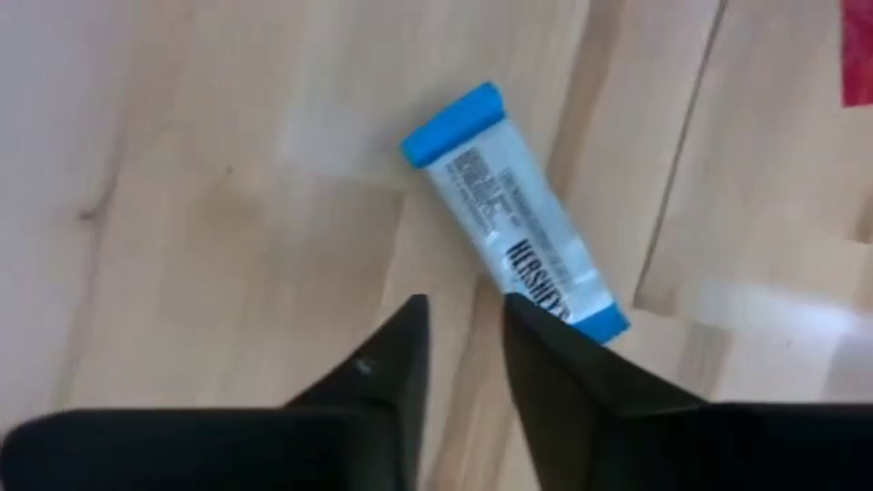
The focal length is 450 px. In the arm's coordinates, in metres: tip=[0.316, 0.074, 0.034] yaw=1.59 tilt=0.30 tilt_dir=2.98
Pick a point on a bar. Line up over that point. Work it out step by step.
Bar: pixel (514, 228)
Going straight down, the gripper lands at: (459, 289)
Error right in the picture ≈ 0.016 m
Error up in the picture ≈ 0.021 m
Picture right, in the arm's axes = (cos(yaw), sin(yaw)) = (cos(1.59), sin(1.59)) = (-0.019, 1.000)
Picture up, in the arm's axes = (-sin(yaw), cos(yaw)) = (-1.000, -0.019)
Move = error right × picture right + error up × picture up = 0.016 × (-0.019, 1.000) + 0.021 × (-1.000, -0.019) = (-0.021, 0.016) m
Goal = tip + move = (0.316, 0.074) + (-0.021, 0.016) = (0.295, 0.090) m
Distance to move = √((-0.021)² + 0.016²) = 0.026 m
Lined up already (within 0.02 m)? 0.026 ≥ 0.02, so no
